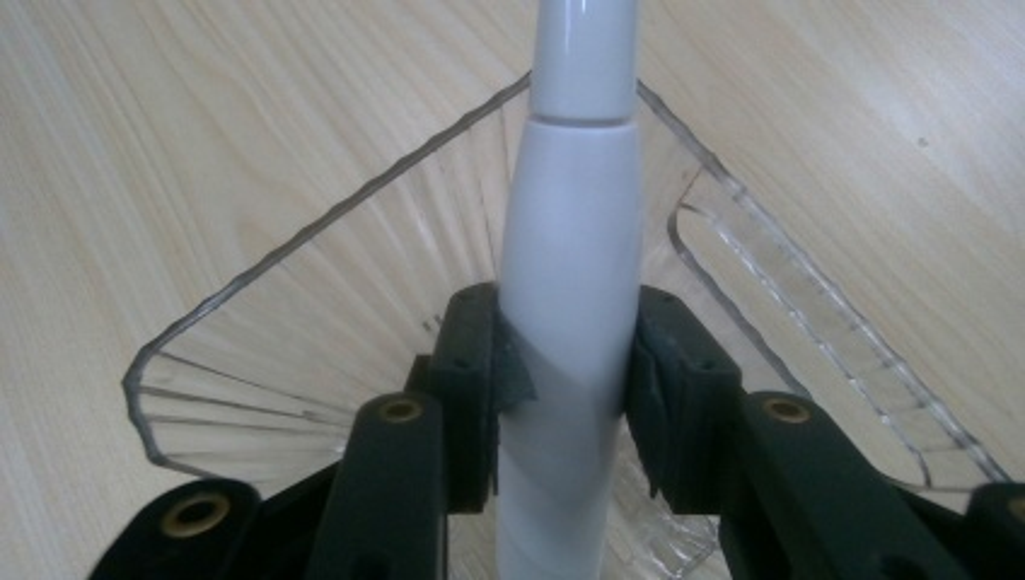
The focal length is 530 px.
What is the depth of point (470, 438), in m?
0.074
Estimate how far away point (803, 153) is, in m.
0.207
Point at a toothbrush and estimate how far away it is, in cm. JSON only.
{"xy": [571, 254], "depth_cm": 8.1}
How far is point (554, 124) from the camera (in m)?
0.077
